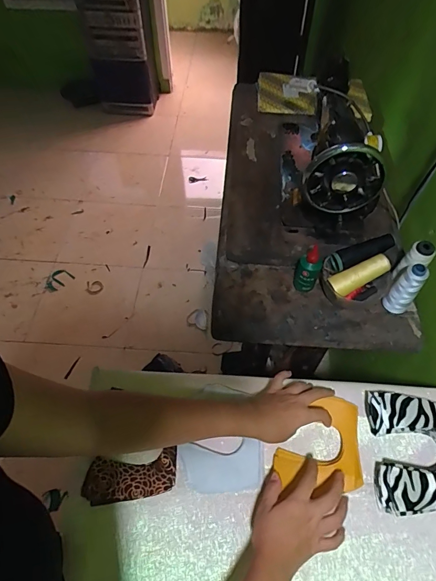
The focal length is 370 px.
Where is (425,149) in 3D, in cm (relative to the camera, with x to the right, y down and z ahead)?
(47.4, -32.2, 85.1)

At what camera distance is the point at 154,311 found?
5.236ft

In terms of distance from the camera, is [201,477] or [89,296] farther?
[89,296]

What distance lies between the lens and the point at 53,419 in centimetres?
33.8

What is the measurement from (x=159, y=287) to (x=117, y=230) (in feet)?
1.34

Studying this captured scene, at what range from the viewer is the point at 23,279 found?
1719mm

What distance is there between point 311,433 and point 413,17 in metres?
1.43

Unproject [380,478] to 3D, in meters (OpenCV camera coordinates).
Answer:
(0.228, 0.265, 0.503)

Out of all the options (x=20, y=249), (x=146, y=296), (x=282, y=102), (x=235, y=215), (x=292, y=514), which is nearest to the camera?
(x=292, y=514)

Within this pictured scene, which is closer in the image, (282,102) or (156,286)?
(282,102)

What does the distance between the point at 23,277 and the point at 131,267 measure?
0.49m

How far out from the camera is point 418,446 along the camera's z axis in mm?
556

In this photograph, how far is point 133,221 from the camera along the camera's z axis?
190.8 cm

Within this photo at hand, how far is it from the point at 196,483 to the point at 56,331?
1.23 metres

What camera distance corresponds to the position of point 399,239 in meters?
0.84

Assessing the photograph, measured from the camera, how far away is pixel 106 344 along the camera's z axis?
151.0 centimetres

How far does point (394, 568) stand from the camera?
18.45 inches

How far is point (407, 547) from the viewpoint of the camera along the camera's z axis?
48.0 cm

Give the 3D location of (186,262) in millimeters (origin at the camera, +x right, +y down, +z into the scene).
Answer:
(-147, -128, 1738)

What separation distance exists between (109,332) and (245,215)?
96.0 centimetres

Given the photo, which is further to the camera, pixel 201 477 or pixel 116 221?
pixel 116 221

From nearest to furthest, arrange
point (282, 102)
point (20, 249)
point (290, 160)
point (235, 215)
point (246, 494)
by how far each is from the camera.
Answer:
1. point (246, 494)
2. point (235, 215)
3. point (290, 160)
4. point (282, 102)
5. point (20, 249)

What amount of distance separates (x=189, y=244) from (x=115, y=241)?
354 mm
